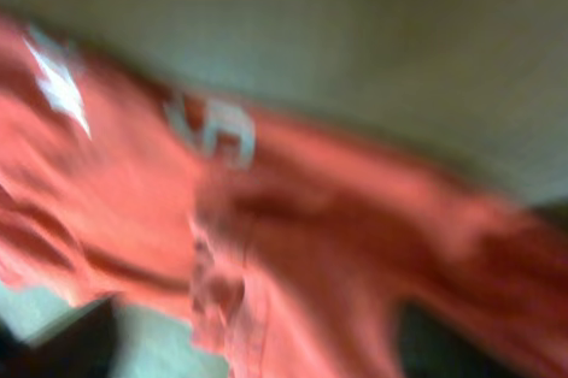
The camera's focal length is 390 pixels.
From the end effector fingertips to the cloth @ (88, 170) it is 0.144 m.
